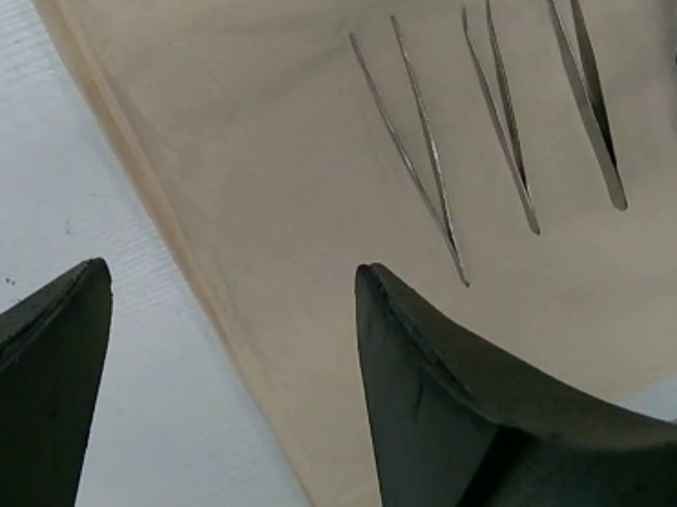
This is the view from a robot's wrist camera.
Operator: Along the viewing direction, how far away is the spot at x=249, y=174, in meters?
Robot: The camera is 0.338 meters from the spot at x=249, y=174.
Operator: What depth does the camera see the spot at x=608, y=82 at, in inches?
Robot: I'd say 13.9 inches.
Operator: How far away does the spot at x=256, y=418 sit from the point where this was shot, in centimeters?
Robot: Looks like 38.6 centimeters.
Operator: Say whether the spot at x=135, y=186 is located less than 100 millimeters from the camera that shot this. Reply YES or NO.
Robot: NO
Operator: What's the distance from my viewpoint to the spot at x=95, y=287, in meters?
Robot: Close to 0.133 meters.
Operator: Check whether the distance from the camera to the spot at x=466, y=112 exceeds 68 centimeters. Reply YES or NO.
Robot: NO
